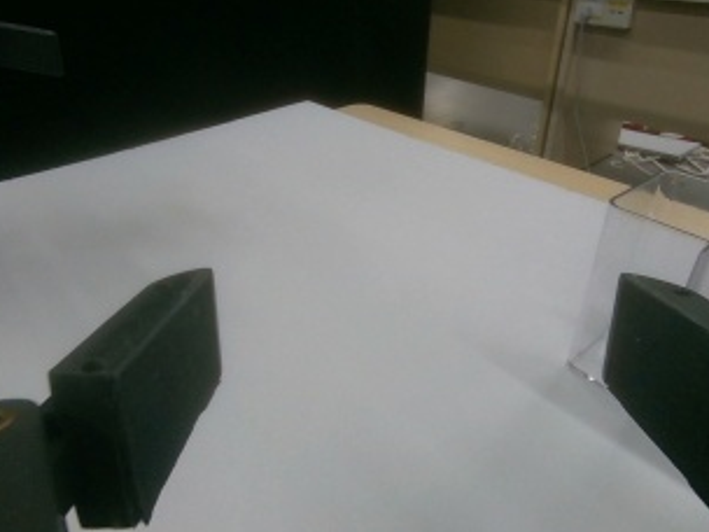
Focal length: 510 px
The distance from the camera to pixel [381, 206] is 44.2 centimeters.
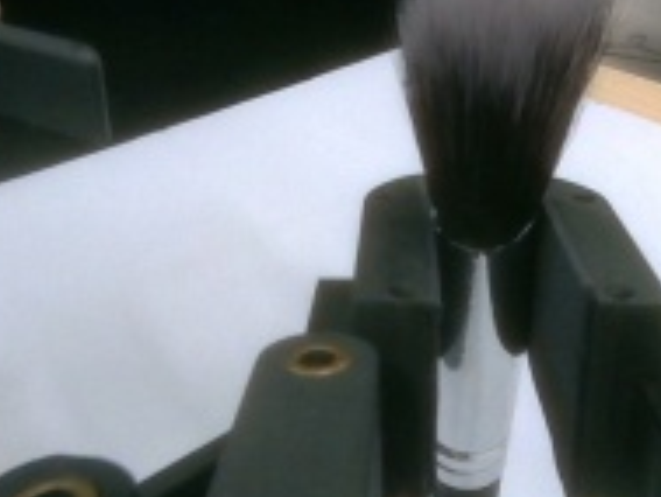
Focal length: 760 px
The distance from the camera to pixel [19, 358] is 36.5 centimeters.
